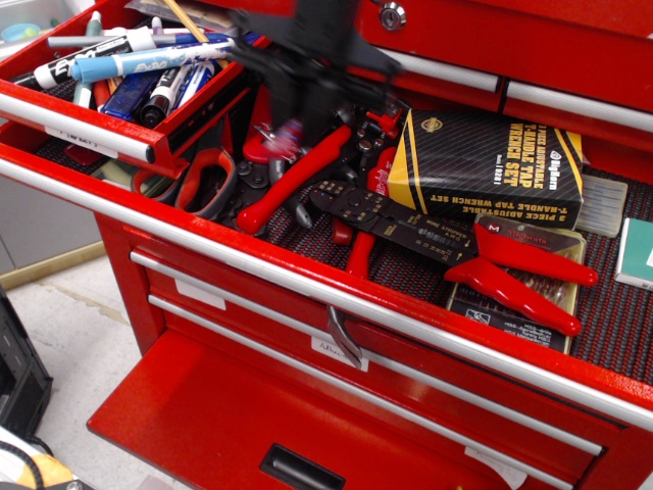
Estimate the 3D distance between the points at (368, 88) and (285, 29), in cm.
5.8
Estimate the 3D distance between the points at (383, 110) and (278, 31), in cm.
7.4
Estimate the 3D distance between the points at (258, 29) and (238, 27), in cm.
1.6
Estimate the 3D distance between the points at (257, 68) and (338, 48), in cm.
5.3
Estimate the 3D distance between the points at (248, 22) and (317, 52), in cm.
4.4
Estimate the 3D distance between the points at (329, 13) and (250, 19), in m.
0.052
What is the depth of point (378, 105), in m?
0.359
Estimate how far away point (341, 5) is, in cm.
32.0
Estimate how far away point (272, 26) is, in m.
0.351
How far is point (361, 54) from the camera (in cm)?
34.8
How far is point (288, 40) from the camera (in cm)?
34.3
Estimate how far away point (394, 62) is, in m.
0.348
